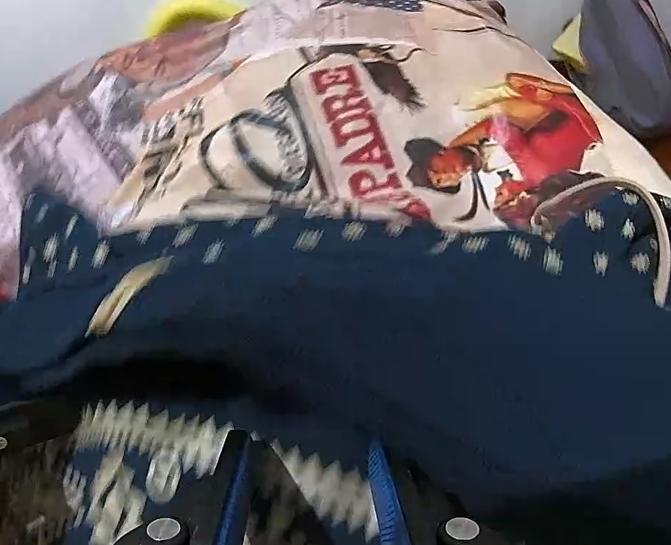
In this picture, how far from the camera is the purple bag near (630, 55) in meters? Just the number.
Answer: 0.880
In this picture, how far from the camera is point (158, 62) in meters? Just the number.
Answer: 0.507
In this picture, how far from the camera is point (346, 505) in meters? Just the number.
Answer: 0.110
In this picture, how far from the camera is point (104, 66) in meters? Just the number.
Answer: 0.507
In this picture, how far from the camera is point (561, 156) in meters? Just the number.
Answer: 0.298
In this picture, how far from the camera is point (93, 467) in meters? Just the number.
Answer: 0.130
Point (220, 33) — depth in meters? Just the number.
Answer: 0.497
